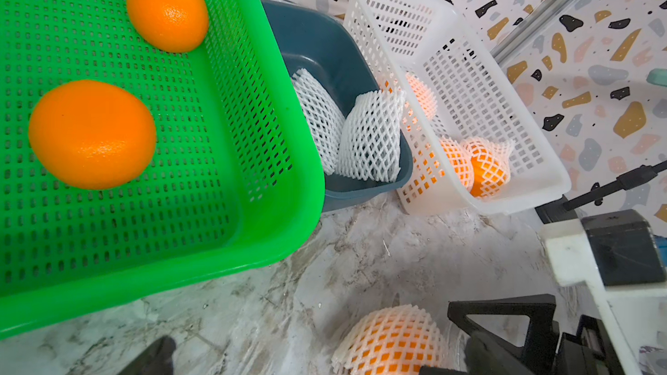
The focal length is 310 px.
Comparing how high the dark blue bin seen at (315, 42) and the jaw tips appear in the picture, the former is higher.
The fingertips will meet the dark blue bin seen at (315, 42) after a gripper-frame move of 0.3 cm to the left, 5.6 cm up and 37.8 cm forward.
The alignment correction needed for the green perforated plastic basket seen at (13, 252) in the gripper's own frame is 19.9 cm to the left and 4.1 cm down.
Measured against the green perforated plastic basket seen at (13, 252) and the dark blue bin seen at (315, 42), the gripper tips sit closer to the green perforated plastic basket.
